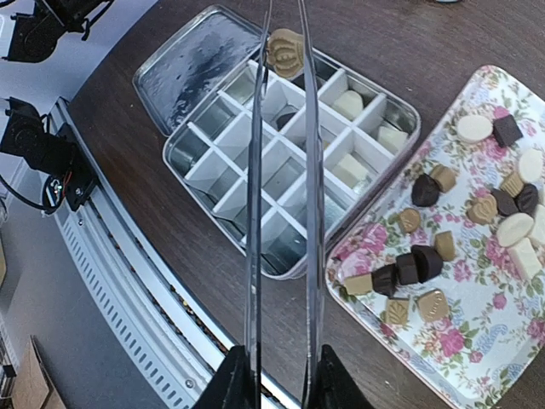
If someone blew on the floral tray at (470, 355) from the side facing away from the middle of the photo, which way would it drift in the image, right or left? left
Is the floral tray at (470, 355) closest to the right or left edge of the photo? right
